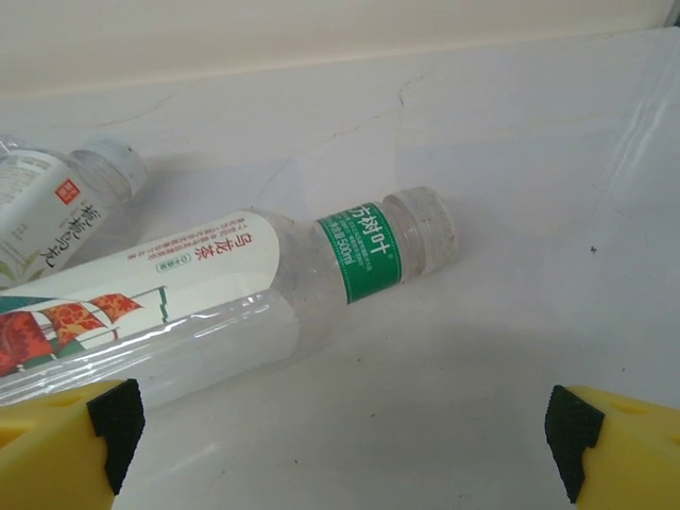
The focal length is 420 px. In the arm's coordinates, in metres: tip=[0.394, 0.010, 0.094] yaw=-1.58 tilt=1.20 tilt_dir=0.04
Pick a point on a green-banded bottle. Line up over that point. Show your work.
Green-banded bottle: pixel (267, 288)
Going straight down, the gripper lands at: (366, 493)
Gap right in the picture: about -0.031 m
Gap up in the picture: about 0.055 m
Picture right, in the arm's axes = (cos(yaw), sin(yaw)) = (cos(-1.58), sin(-1.58)) = (-0.009, -1.000)
Picture up, in the arm's axes = (-sin(yaw), cos(yaw)) = (1.000, -0.009)
Move = gap right * picture right + gap up * picture up = -0.031 * (-0.009, -1.000) + 0.055 * (1.000, -0.009) = (0.055, 0.031) m
New position = tip + move = (0.394, 0.010) + (0.055, 0.031) = (0.449, 0.041) m
Distance to move = sqrt(0.055^2 + 0.031^2) = 0.063 m
Lined up before moving (within 0.02 m)? 0.063 >= 0.02, so no
